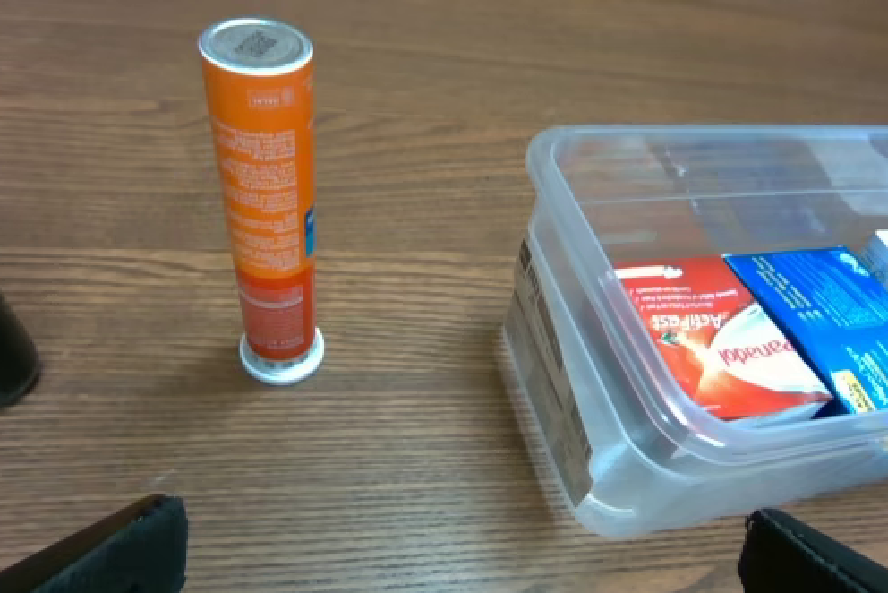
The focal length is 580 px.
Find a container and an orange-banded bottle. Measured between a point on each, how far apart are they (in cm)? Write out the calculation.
Container: pixel (652, 194), depth ~ 26.1 cm
Orange-banded bottle: pixel (255, 51), depth ~ 14.1 cm
Difference in the image plane ~ 13.6 cm
Depth difference = 26.1 - 14.1 = 12.0 cm
Distance = sqrt(difference in the image plane**2 + depth difference**2) = sqrt(13.6**2 + 12.0**2) = 18.1 cm
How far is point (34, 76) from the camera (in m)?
0.331
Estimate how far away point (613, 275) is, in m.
0.170
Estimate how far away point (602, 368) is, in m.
0.179
